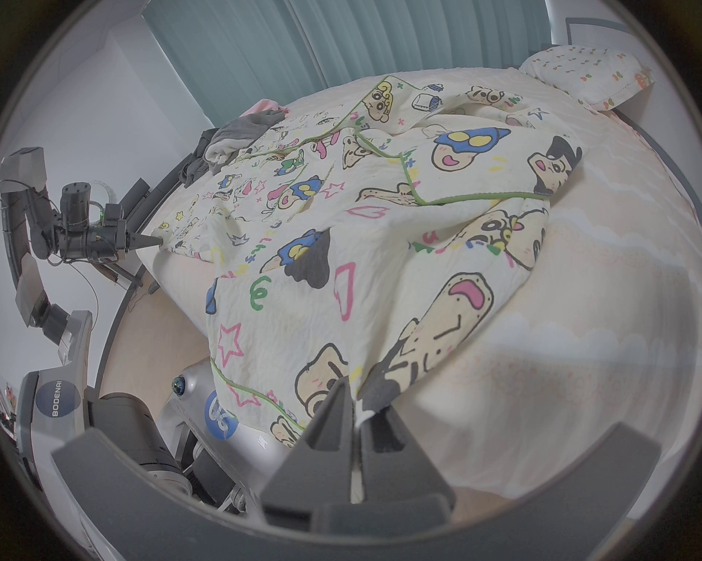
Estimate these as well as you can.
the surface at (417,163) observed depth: 11.0 centimetres
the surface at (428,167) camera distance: 10.4 centimetres
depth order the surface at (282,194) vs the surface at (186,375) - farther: the surface at (186,375)
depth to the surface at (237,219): 17.0 centimetres
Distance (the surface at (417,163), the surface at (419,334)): 10.9 centimetres
